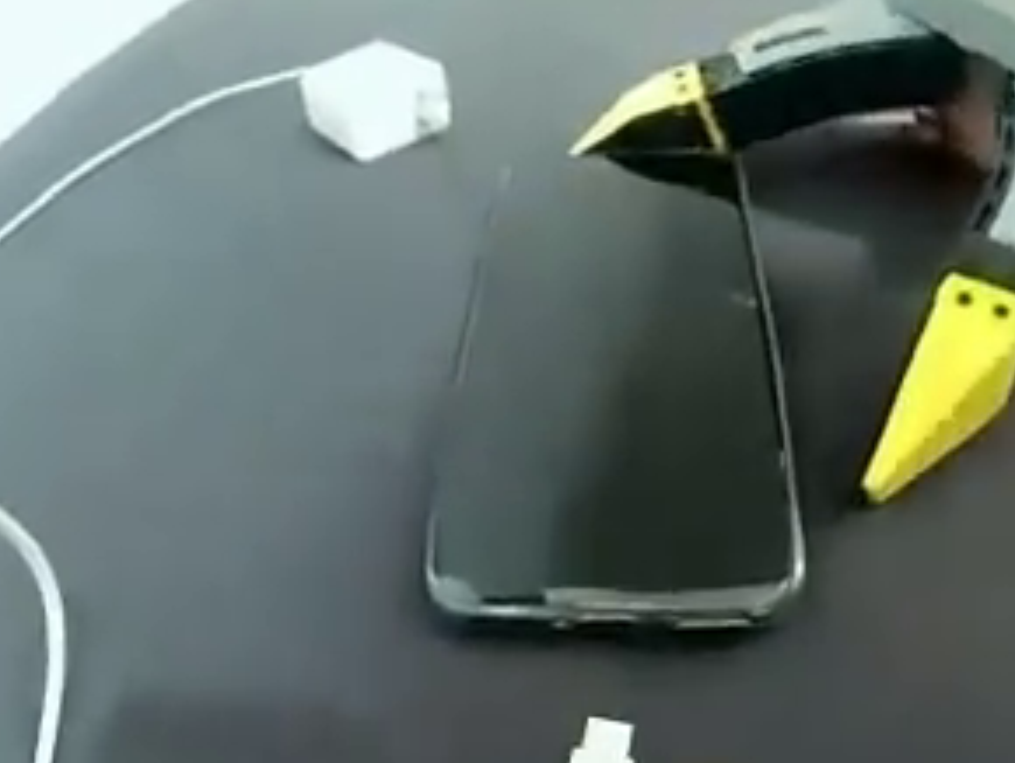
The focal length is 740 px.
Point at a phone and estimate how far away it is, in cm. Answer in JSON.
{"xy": [617, 442], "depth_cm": 16.0}
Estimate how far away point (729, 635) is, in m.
0.14
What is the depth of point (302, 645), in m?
0.14
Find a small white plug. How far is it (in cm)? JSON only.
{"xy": [376, 99], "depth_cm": 24.6}
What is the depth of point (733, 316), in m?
0.18
